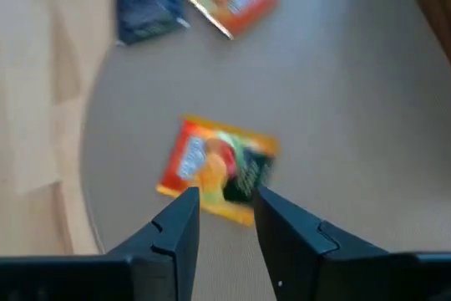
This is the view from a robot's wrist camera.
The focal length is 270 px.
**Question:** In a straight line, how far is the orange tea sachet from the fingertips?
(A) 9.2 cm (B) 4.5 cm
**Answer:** (A)

